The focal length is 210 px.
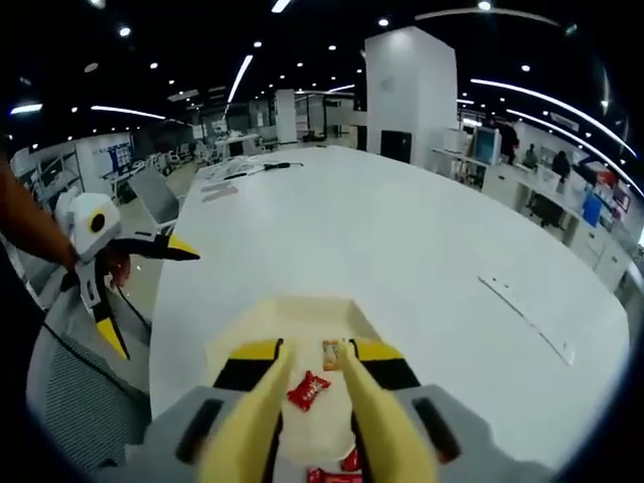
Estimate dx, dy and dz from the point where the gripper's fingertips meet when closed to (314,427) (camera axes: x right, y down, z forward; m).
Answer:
(-0.014, 0.127, 0.029)

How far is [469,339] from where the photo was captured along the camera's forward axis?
0.736 ft

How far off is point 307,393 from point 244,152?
18.206ft

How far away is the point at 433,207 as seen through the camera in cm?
58.5

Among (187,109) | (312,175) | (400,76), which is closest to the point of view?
(312,175)

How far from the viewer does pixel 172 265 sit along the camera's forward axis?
395mm

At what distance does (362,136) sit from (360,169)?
2817 millimetres

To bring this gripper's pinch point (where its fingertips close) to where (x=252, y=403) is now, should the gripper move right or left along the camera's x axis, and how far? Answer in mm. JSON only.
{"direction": "left", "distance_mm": 32}

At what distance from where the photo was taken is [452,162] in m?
2.659

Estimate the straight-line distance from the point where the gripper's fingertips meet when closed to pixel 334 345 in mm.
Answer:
123

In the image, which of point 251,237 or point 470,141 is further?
point 470,141

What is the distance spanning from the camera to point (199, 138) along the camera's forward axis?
202.17 inches

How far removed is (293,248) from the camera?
0.434 m

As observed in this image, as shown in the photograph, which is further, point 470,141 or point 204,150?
point 204,150

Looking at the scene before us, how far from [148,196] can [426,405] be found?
4.886 ft

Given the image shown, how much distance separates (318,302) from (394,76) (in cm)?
321.5

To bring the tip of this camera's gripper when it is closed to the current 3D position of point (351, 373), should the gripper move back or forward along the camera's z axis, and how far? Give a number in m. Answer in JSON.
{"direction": "back", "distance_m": 0.052}

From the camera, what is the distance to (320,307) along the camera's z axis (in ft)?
0.897

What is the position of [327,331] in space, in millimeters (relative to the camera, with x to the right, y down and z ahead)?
(13, 110, 260)

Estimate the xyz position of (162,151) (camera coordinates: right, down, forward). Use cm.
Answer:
(-476.4, -295.3, 473.9)

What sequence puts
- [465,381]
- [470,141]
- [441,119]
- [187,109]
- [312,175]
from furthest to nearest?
[187,109] → [441,119] → [470,141] → [312,175] → [465,381]

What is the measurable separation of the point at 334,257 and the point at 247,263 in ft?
0.556

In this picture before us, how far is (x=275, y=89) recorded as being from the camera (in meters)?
5.250

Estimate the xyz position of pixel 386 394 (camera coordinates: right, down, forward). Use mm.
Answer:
(23, 49, 55)

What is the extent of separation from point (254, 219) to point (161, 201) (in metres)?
1.072

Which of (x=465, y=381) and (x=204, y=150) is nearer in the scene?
(x=465, y=381)

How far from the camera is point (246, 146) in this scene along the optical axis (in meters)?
4.691
